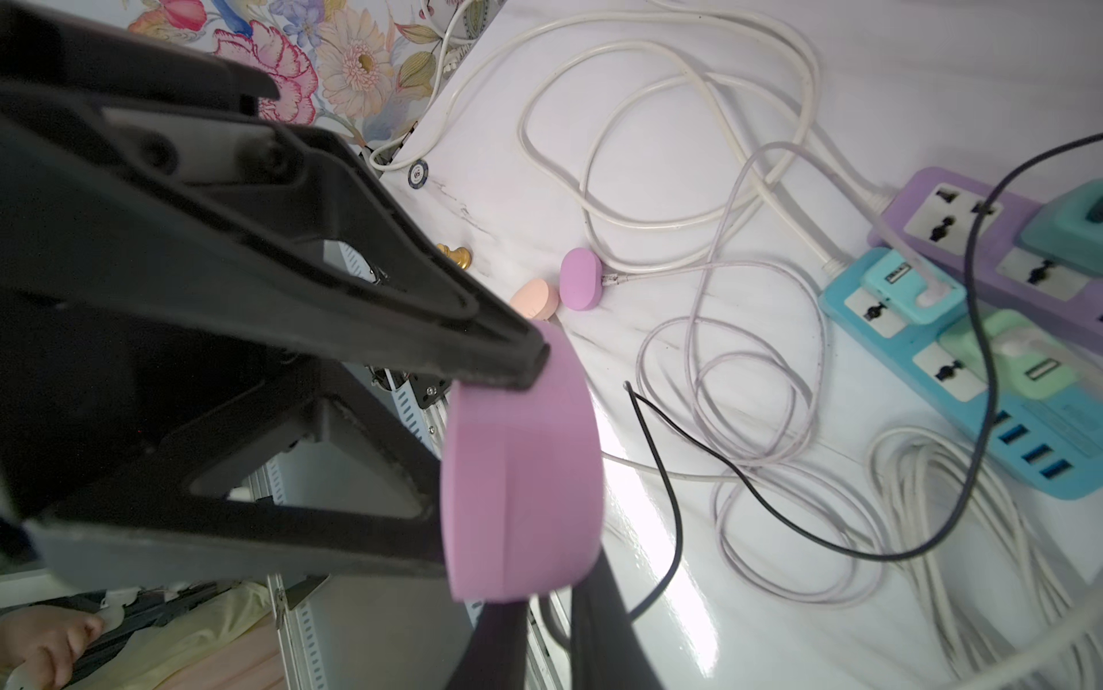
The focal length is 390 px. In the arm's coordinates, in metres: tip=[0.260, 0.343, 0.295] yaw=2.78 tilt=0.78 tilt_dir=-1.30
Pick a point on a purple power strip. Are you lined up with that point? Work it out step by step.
Purple power strip: at (928, 211)
Spot straight below the gripper: (701, 437)
Error right in the image ≈ 0.147 m
Error up in the image ≈ 0.143 m
Image right, in the arm's axes = (cos(yaw), sin(yaw)) = (cos(2.78), sin(2.78)) = (-0.935, 0.354)
Image up, in the arm's axes = (-sin(yaw), cos(yaw)) = (-0.354, -0.935)
Move = error right * image right + error up * image up = 0.147 * (-0.935, 0.354) + 0.143 * (-0.354, -0.935) = (-0.188, -0.082) m
New position = tip + move = (0.260, 0.343) + (-0.188, -0.082) = (0.072, 0.261) m
Length of the move = sqrt((-0.188)^2 + (-0.082)^2) = 0.205 m
Lined up (within 0.02 m)? 0.205 >= 0.02, so no
